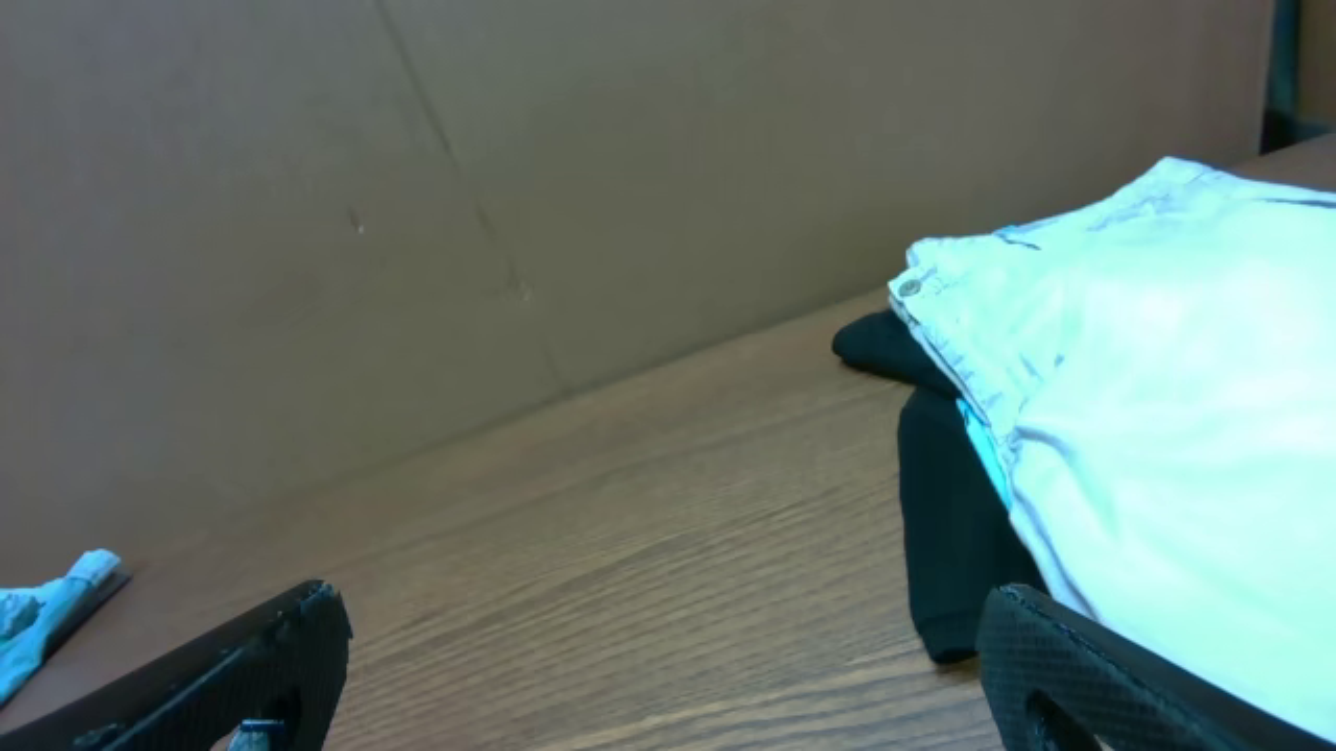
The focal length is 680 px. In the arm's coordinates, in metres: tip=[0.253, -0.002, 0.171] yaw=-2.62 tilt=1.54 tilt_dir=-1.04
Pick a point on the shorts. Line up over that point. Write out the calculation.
Shorts: pixel (1167, 397)
Spot straight below the gripper: below the image
Offset right in the image ~ 0.190 m
Offset up in the image ~ 0.202 m
Image right, in the arm's axes = (cos(yaw), sin(yaw)) = (cos(-2.62), sin(-2.62)) = (-0.867, -0.498)
Image up, in the arm's axes = (-sin(yaw), cos(yaw)) = (0.498, -0.867)
Move = offset right * image right + offset up * image up = 0.190 * (-0.867, -0.498) + 0.202 * (0.498, -0.867) = (-0.064, -0.270) m
New position = tip + move = (0.253, -0.002) + (-0.064, -0.270) = (0.189, -0.272) m
Length of the move = sqrt((-0.064)**2 + (-0.270)**2) = 0.277 m
Already lined up (within 0.02 m)? 0.277 >= 0.02, so no
